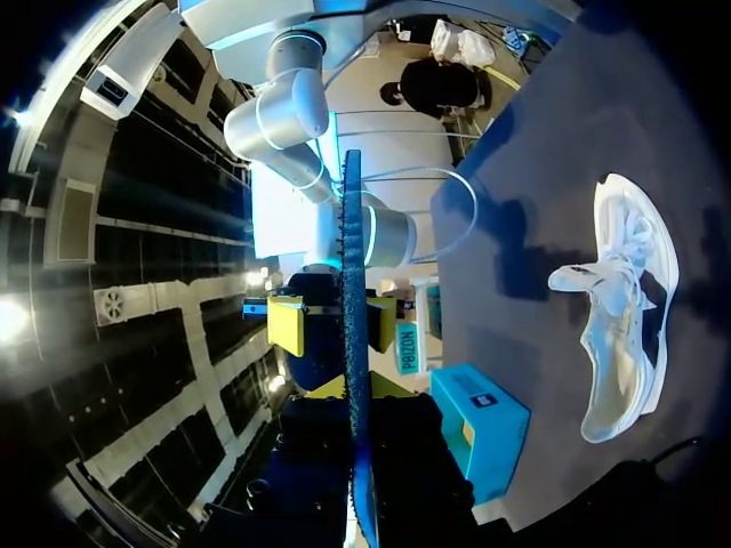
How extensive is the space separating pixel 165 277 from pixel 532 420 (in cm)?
492.2

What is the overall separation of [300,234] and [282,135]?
1293mm

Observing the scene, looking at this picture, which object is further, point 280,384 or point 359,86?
point 280,384

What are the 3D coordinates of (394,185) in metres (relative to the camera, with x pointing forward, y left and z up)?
(2.126, -0.292, 0.879)

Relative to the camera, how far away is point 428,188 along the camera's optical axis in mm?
2149

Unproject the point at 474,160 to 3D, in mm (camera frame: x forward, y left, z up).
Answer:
(547, -301, 323)

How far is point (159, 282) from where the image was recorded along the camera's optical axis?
10.314 feet

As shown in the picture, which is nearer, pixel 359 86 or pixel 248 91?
pixel 359 86

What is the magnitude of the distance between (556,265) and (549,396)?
0.244 meters

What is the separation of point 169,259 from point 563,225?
197.13 inches

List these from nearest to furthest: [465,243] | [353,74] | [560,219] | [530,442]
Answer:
[560,219] < [530,442] < [465,243] < [353,74]

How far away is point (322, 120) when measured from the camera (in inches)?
13.40

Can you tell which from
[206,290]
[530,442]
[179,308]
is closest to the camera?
[530,442]

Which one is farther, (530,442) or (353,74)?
(353,74)

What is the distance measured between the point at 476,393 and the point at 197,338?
5121 millimetres

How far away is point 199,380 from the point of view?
3.795 meters

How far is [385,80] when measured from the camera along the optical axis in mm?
1956

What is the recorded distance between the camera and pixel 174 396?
3.015 m

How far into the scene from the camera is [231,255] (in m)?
5.314

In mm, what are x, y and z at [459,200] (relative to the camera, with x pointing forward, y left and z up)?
(702, -309, 254)

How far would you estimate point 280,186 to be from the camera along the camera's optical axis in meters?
1.543

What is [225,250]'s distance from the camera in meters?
5.105

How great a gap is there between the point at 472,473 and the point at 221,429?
585.5cm
